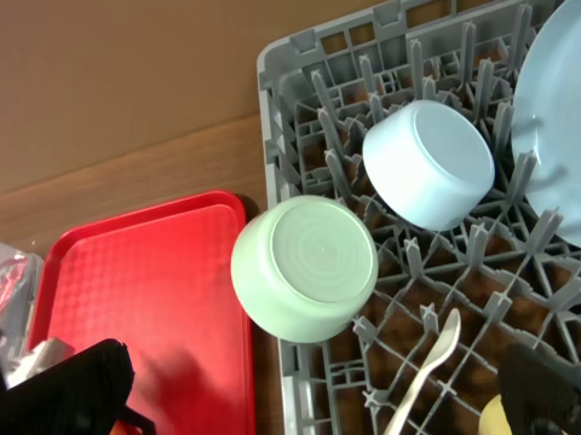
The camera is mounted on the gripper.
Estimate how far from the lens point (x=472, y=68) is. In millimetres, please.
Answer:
422 millimetres
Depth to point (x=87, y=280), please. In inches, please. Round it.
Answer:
21 inches
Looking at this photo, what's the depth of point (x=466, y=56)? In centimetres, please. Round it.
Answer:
42 centimetres
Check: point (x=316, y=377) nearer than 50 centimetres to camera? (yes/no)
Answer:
yes
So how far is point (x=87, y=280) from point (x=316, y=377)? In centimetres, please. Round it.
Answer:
34 centimetres
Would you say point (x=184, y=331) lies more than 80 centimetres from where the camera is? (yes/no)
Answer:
no
